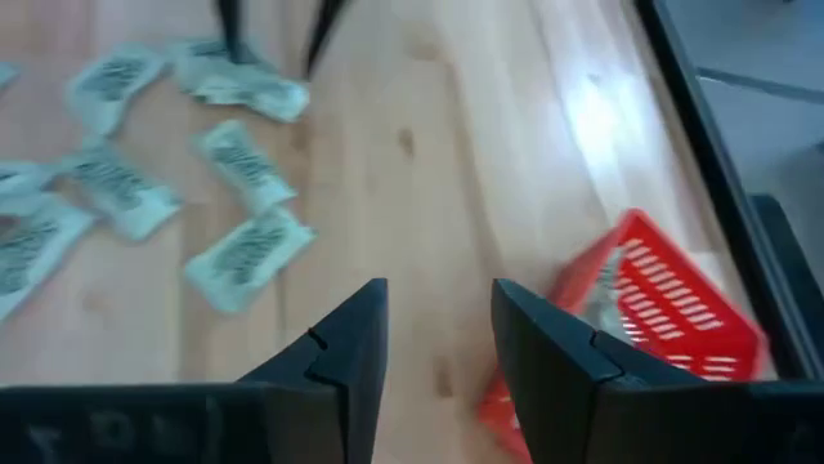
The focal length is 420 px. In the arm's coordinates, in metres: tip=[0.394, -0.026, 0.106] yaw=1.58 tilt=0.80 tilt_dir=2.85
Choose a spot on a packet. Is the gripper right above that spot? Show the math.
Packet: at (233, 270)
Spot straight below the gripper: (360, 352)
Offset right in the picture: about -0.066 m
Offset up in the picture: about 0.036 m
Picture right, in the arm's axes = (cos(yaw), sin(yaw)) = (cos(1.58), sin(1.58)) = (-0.009, 1.000)
Picture up, in the arm's axes = (-sin(yaw), cos(yaw)) = (-1.000, -0.009)
Move = offset right * picture right + offset up * picture up = -0.066 * (-0.009, 1.000) + 0.036 * (-1.000, -0.009) = (-0.035, -0.066) m
Goal = tip + move = (0.394, -0.026) + (-0.035, -0.066) = (0.359, -0.092) m
Distance to move = sqrt((-0.035)^2 + (-0.066)^2) = 0.075 m
Lined up (within 0.02 m)? 0.075 >= 0.02, so no
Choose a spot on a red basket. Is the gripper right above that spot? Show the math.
Red basket: at (685, 324)
Spot straight below the gripper: (360, 352)
Offset right in the picture: about 0.202 m
Offset up in the picture: about 0.023 m
Picture right, in the arm's axes = (cos(yaw), sin(yaw)) = (cos(1.58), sin(1.58)) = (-0.009, 1.000)
Picture up, in the arm's axes = (-sin(yaw), cos(yaw)) = (-1.000, -0.009)
Move = offset right * picture right + offset up * picture up = 0.202 * (-0.009, 1.000) + 0.023 * (-1.000, -0.009) = (-0.025, 0.202) m
Goal = tip + move = (0.394, -0.026) + (-0.025, 0.202) = (0.369, 0.176) m
Distance to move = sqrt((-0.025)^2 + 0.202^2) = 0.204 m
Lined up (within 0.02 m)? 0.204 >= 0.02, so no
